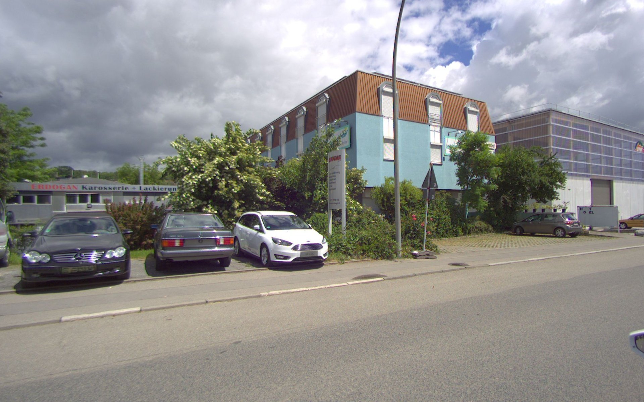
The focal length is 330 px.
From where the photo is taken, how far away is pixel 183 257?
741 centimetres

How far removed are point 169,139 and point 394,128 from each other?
8330mm

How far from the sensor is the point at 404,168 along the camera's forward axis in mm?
24325

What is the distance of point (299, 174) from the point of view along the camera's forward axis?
47.5 feet

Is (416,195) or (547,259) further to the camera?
(416,195)

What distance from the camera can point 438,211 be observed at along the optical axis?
70.6ft

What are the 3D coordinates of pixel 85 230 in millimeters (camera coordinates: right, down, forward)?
(-5189, 567, 7156)

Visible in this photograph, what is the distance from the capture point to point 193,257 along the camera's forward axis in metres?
7.63

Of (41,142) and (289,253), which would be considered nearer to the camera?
(289,253)

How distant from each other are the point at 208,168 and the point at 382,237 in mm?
7093

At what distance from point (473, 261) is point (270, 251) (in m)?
5.97

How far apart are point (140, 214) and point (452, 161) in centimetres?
2283

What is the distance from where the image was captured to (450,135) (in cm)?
2699

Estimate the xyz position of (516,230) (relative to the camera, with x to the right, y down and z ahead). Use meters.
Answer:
(13.06, 1.76, 22.49)

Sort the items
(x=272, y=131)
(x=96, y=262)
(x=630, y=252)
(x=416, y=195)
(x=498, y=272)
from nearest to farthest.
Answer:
1. (x=96, y=262)
2. (x=498, y=272)
3. (x=630, y=252)
4. (x=416, y=195)
5. (x=272, y=131)

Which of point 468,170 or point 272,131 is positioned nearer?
point 468,170

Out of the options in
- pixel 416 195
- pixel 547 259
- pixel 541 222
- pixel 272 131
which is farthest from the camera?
pixel 272 131

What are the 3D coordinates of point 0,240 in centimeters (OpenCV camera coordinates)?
(-839, 91, 855)

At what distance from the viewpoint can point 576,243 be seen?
14852 millimetres

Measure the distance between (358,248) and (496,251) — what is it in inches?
216

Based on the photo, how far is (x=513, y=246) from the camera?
13.5 meters

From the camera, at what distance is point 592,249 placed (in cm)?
1317

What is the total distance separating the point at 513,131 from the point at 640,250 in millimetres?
29801
